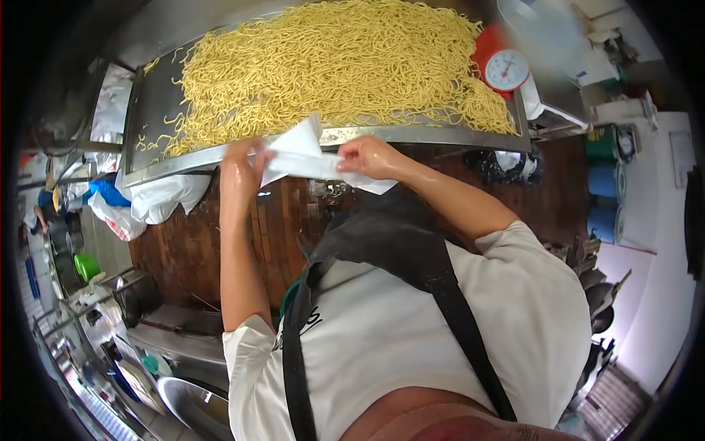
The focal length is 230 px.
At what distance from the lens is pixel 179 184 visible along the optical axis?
43.74 inches

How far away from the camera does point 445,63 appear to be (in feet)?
2.00

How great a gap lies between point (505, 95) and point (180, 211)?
7.194 feet

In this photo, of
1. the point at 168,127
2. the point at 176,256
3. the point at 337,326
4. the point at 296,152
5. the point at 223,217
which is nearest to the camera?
the point at 337,326

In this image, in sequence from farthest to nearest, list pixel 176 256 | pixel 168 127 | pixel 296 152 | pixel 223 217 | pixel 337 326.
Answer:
pixel 176 256 → pixel 168 127 → pixel 296 152 → pixel 223 217 → pixel 337 326

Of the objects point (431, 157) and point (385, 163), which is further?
point (431, 157)

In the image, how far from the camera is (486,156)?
1222mm

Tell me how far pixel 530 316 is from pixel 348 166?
0.36m

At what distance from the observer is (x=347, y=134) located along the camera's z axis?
620 millimetres

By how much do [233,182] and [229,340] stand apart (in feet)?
0.85

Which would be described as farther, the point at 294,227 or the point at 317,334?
the point at 294,227

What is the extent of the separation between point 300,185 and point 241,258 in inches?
48.60

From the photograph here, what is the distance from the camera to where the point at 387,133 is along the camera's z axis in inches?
25.07

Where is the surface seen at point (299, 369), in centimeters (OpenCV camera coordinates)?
(-5.8, 14.8, 18.9)

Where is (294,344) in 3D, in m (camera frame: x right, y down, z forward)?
(-0.071, 0.134, 0.219)

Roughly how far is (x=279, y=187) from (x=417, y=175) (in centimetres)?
129.9

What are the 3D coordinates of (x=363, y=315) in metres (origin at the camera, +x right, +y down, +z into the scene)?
(0.005, 0.093, 0.217)

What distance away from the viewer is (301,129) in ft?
1.15

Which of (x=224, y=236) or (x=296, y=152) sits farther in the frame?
(x=296, y=152)

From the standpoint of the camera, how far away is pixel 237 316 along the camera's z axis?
33.3 centimetres

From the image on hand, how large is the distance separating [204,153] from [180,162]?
0.404 feet

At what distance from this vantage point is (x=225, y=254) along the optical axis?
1.092 ft

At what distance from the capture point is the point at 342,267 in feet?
0.98
